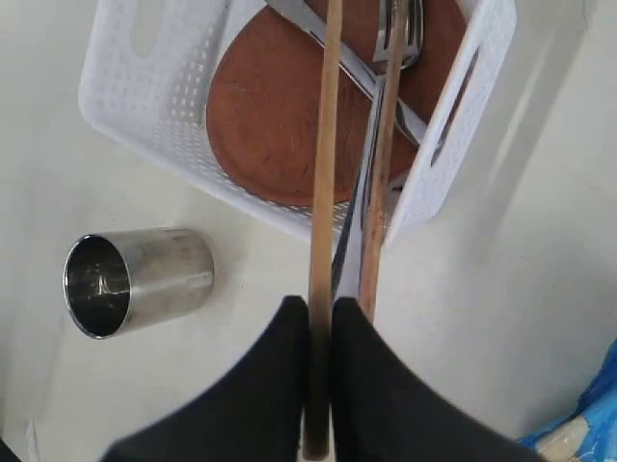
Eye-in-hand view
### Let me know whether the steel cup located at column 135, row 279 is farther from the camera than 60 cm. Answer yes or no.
No

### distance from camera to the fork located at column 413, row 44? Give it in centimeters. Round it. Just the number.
24

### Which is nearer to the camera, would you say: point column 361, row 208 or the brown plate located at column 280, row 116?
point column 361, row 208

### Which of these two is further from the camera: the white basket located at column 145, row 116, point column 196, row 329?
point column 196, row 329

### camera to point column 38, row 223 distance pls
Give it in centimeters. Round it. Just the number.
47

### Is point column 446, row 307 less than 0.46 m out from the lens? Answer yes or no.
Yes

